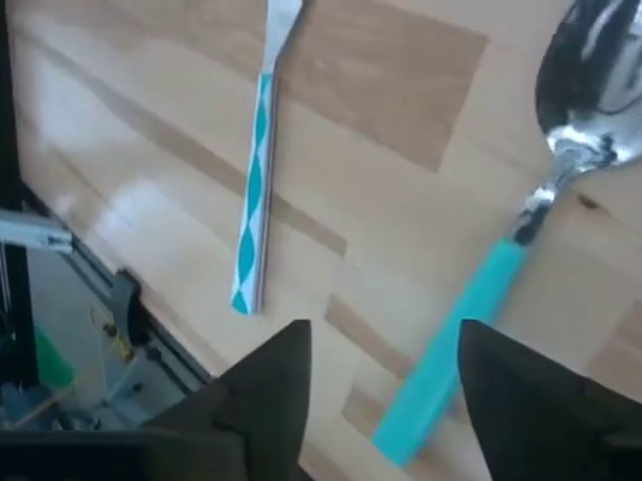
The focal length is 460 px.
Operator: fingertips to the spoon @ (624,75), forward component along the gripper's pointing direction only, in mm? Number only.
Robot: 25
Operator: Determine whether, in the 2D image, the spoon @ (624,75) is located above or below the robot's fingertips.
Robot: Above
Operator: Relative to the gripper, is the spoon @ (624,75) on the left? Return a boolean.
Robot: False
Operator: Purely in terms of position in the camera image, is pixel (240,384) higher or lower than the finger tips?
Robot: Lower
